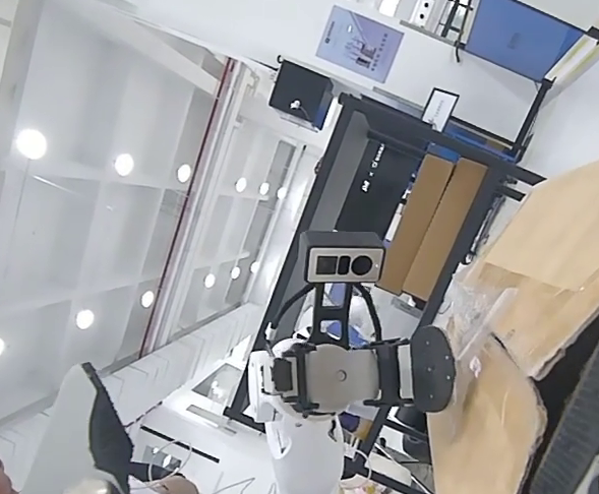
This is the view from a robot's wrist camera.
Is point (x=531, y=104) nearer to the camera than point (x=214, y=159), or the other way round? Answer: Point (x=531, y=104).
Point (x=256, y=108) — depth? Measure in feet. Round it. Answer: 19 ft.
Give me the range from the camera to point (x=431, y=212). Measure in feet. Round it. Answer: 3 ft.
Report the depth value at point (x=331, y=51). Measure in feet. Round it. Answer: 14 ft.
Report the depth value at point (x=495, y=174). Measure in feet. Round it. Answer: 3 ft.
